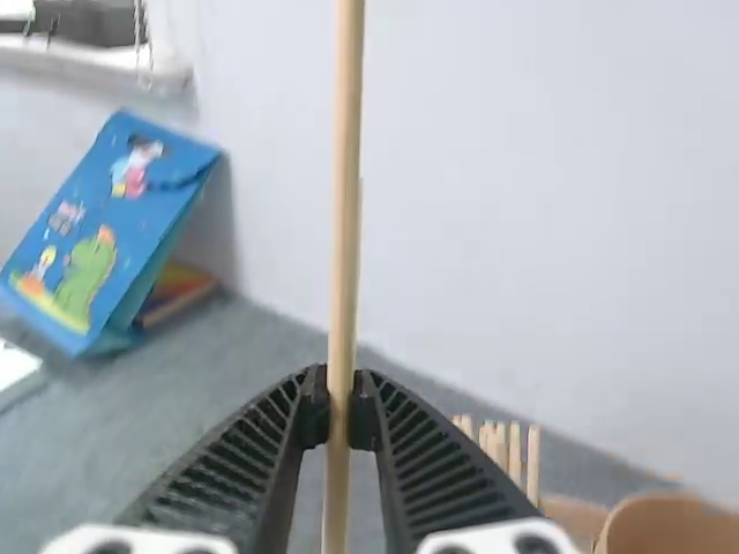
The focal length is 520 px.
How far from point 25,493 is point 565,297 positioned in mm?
474

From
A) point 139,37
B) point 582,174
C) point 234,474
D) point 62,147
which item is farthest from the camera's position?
point 62,147

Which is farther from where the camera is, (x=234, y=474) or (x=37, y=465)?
(x=37, y=465)

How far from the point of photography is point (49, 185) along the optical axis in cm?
69.6

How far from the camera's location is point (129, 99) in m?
0.58

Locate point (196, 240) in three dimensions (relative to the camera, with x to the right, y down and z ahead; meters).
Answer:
(-0.227, -0.046, 0.645)

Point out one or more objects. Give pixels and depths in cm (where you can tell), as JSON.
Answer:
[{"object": "blue bag", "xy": [98, 247], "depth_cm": 54.5}, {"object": "basket", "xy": [568, 513]}]

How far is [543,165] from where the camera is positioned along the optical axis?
0.43 meters

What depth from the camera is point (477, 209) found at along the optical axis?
47.5 cm

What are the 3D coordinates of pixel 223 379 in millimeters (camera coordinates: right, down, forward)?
(-154, 100, 512)

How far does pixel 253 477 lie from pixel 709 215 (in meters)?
0.40

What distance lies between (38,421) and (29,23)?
425 mm

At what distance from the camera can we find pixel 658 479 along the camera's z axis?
0.44 m

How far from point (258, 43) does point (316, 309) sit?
0.936 feet

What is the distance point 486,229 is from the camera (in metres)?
0.48

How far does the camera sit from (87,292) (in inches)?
21.01

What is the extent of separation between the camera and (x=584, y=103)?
15.32 inches
